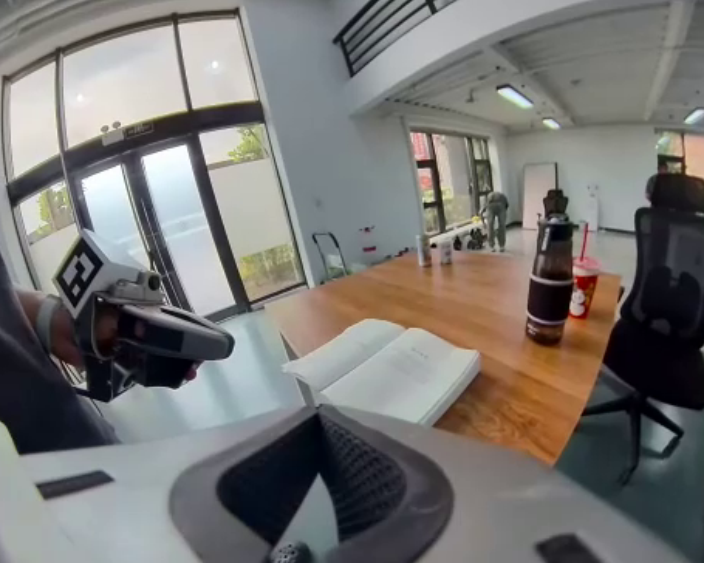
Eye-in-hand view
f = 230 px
Out of the surface at 483,427 and the surface at 477,132, closest to the camera is the surface at 483,427.
The surface at 304,183 sits 2.9 m from the camera.
By my estimate, the surface at 205,399 is 1.5 m from the camera.
The depth of the surface at 254,232 is 3.0 m.
The vector from the surface at 200,254 to the surface at 205,399 has a length of 1.9 m.
A straight line from the surface at 304,183 to the surface at 126,232 would be 2.4 m long.
From where the picture was taken, the surface at 200,254 is about 2.6 m away.
